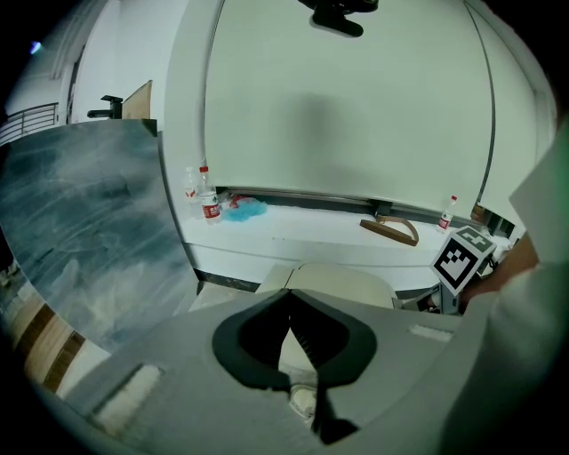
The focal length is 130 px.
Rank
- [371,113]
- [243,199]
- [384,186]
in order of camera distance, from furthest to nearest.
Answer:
1. [243,199]
2. [384,186]
3. [371,113]

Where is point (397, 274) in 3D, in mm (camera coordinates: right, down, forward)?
(499, 220, 469)

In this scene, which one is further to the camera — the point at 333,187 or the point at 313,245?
the point at 333,187

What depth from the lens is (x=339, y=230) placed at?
505 millimetres

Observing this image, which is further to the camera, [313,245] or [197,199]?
[197,199]

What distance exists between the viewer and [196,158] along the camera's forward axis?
512mm

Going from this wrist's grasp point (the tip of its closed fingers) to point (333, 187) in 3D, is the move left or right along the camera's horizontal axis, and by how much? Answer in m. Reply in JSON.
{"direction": "right", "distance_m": 0.203}

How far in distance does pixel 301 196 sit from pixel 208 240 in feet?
1.593

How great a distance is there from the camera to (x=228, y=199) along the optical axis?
2.150ft

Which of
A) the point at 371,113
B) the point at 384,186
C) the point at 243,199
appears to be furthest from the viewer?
the point at 243,199

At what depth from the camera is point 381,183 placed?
50.7 centimetres

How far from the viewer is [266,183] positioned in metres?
0.575

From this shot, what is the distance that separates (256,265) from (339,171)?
1.712 feet

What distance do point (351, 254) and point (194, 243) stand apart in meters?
0.644

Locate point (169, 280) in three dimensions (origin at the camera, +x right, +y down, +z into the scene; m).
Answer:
(-0.462, 0.224, 0.415)

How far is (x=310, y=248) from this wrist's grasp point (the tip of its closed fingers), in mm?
352

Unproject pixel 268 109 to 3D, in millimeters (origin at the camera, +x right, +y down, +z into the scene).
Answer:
(-67, -459, 436)

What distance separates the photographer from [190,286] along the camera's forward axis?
0.540m

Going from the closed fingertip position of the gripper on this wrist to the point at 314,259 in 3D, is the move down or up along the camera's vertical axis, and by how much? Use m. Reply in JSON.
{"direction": "down", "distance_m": 0.072}

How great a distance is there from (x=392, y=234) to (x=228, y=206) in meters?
0.729

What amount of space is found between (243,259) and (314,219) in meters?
0.351

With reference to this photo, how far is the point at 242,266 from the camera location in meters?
0.552

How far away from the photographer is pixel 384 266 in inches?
17.88

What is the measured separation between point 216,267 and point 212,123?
2.205 ft

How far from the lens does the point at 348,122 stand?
42.1cm

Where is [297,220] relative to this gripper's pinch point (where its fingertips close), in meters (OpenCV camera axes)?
(0.045, -0.069, 0.456)
